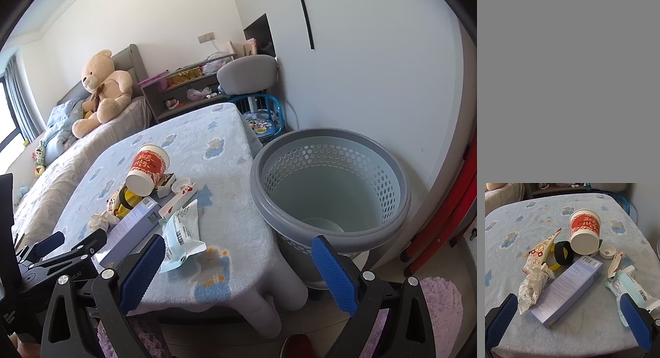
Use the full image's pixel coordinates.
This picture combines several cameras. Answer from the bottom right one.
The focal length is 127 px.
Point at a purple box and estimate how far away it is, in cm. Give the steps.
Pixel: (568, 289)
Edge pixels: (556, 278), (578, 299)
Size in the image = sqrt((578 - 556)^2 + (299 - 278)^2) = 30 px
Actual size: about 5.1 cm
Distance = focal length * actual size / size in the image = 127 * 5.1 / 30 = 21.6 cm
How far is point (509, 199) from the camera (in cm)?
105.7
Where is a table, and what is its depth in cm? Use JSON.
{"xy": [502, 237], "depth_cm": 38.8}
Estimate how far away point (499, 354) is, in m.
0.16
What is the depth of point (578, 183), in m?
1.31
